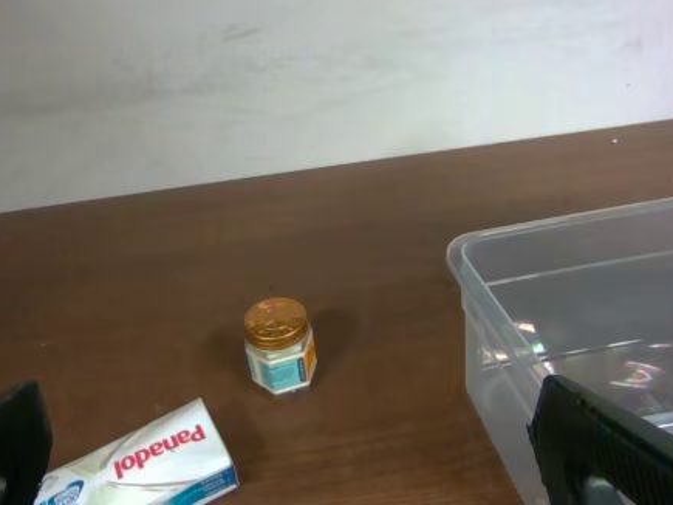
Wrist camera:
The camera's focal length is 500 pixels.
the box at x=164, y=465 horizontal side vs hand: Left
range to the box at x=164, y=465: 10 in
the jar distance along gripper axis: 7 in
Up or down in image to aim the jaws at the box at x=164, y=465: Down
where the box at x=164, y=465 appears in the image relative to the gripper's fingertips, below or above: Below
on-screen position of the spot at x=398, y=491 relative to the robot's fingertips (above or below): Below
